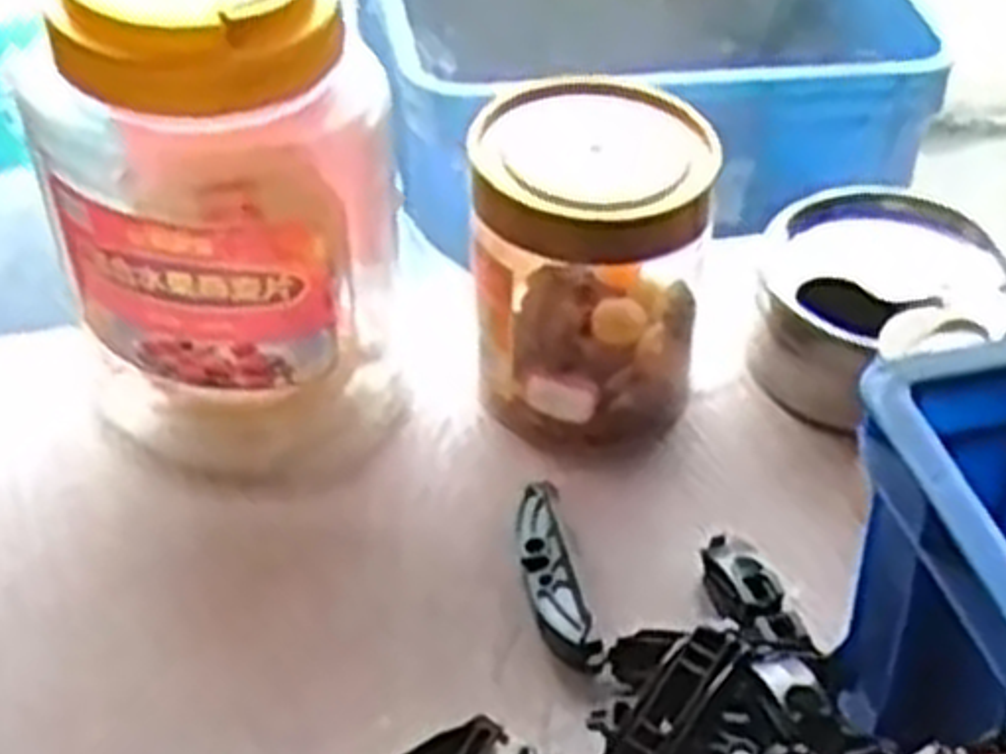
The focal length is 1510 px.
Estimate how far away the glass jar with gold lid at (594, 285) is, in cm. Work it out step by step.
Opposite edges: (594, 76), (594, 449)
True span ≈ 13.7 cm
Span in pixels = 449 - 76 = 373 px
Distance = focal length · true span / span in pixels = 1510 · 13.7 / 373 = 55.5 cm
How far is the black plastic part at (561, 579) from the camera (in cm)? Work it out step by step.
Opposite edges: (526, 484), (586, 675)
True span ≈ 6.8 cm
Span in pixels = √((586 - 526)² + (675 - 484)²) = 200 px
Distance = focal length · true span / span in pixels = 1510 · 6.8 / 200 = 51.3 cm
